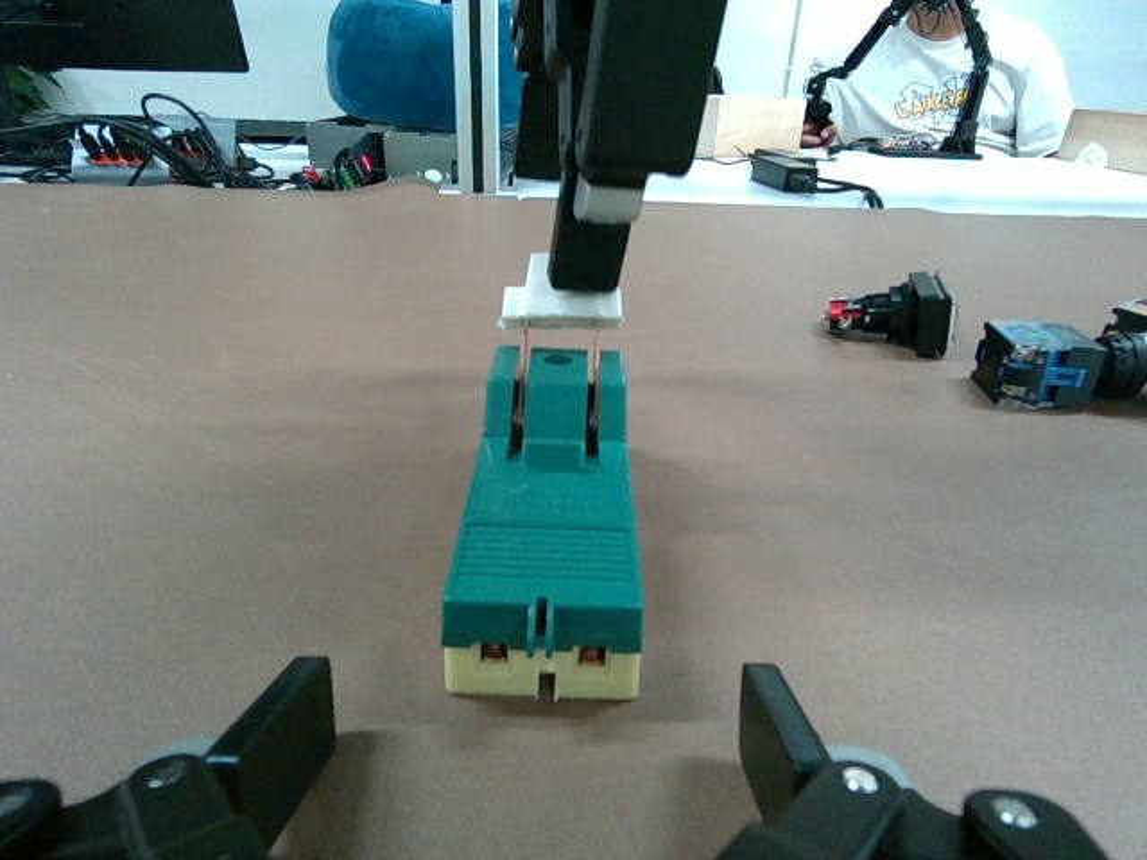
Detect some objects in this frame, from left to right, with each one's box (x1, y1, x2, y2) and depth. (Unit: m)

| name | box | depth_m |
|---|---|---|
| green plastic connector | [443, 346, 643, 699] | 0.150 |
| cardboard box | [697, 95, 806, 158] | 1.223 |
| black power adapter | [749, 149, 819, 194] | 0.950 |

